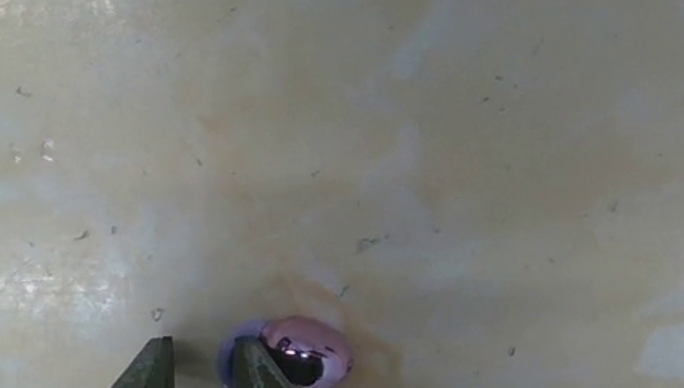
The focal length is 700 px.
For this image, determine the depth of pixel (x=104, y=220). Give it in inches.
roughly 5.4 inches
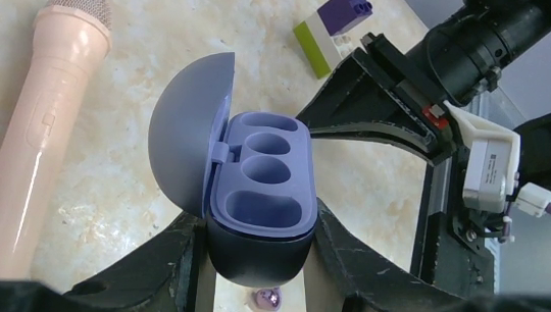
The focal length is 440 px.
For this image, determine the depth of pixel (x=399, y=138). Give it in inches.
roughly 13.4 inches
